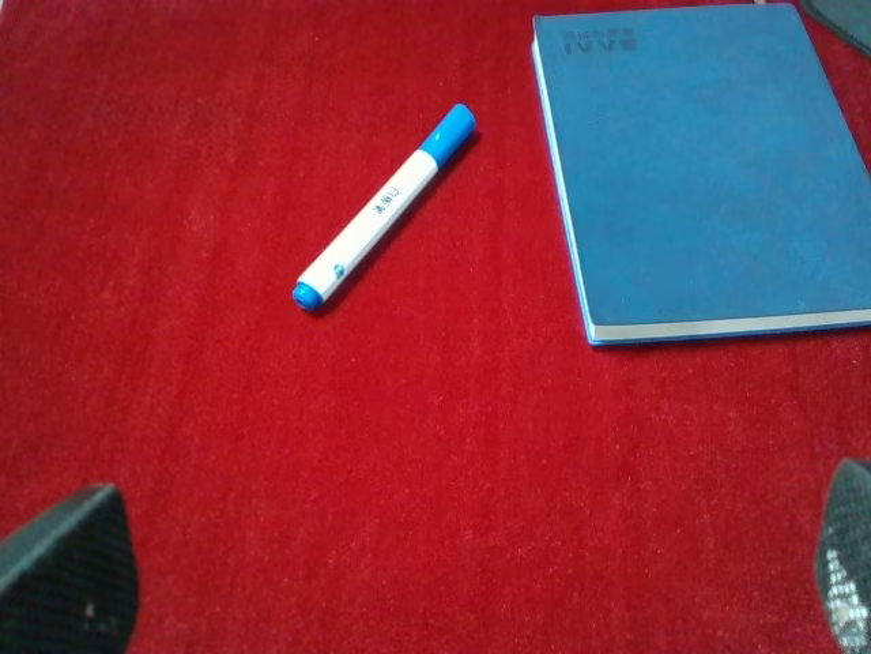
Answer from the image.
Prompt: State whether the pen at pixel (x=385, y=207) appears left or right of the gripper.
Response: Left.

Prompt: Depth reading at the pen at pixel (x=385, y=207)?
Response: 40.7 cm or so.

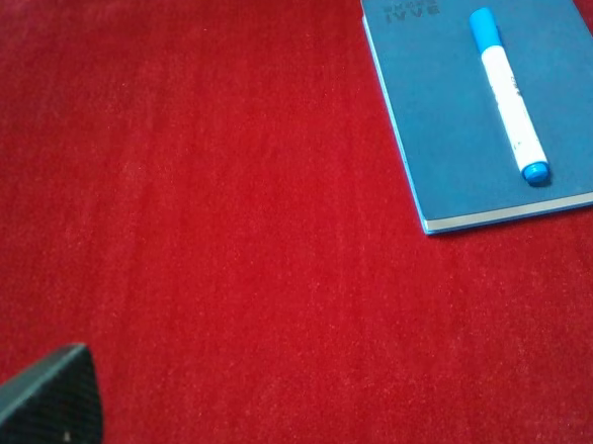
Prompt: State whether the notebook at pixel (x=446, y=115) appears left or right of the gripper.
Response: Right.

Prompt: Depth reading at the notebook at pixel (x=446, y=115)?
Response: 41.3 cm or so.

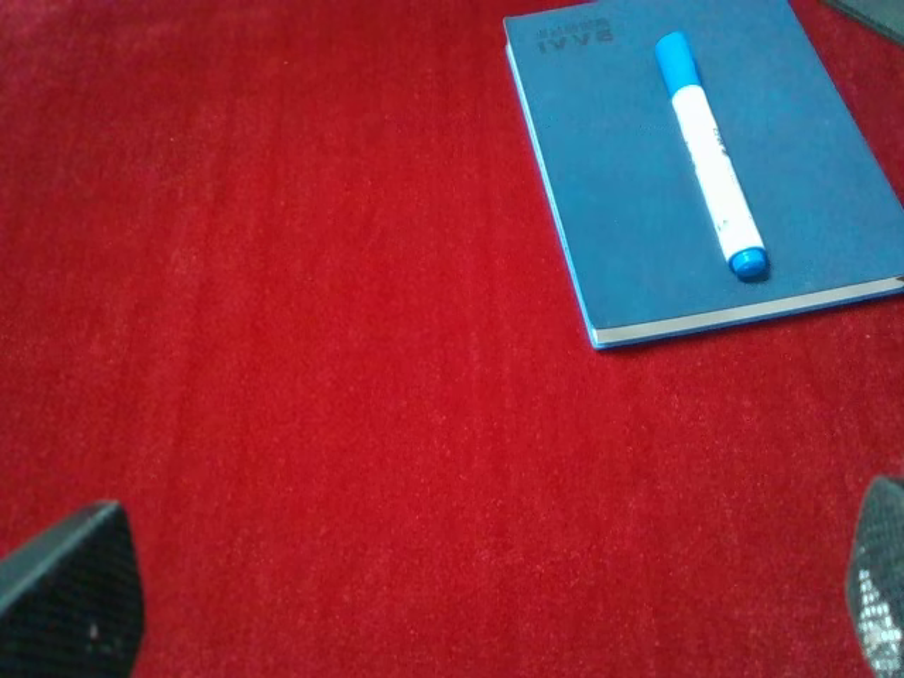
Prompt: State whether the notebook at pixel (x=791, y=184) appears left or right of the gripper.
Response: Right.

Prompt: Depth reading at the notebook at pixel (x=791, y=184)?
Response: 40.5 cm or so.

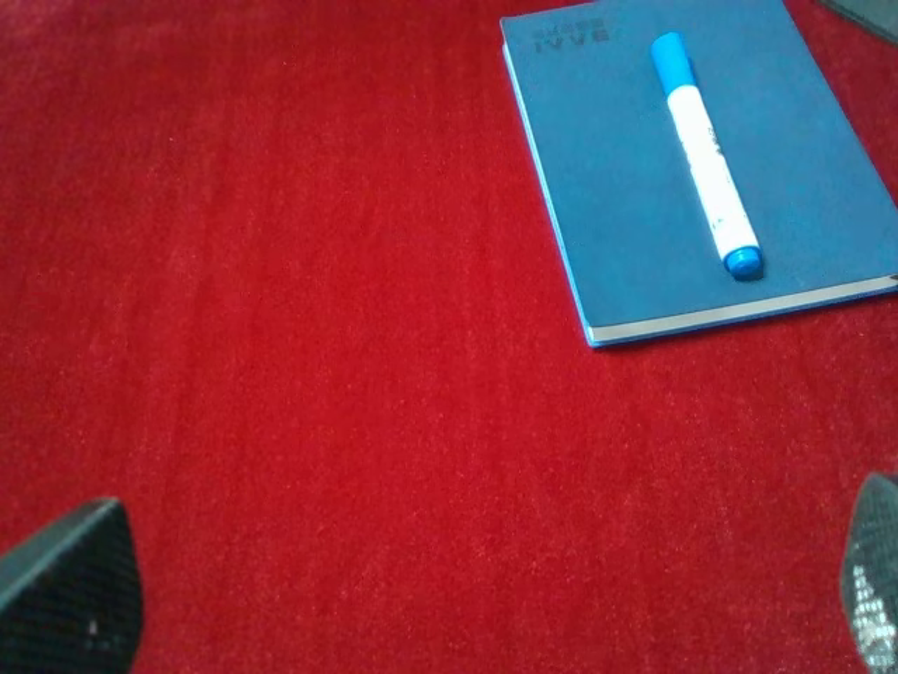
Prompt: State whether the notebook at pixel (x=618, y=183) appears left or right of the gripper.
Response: Right.

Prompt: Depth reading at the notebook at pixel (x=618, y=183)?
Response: 41.3 cm or so.

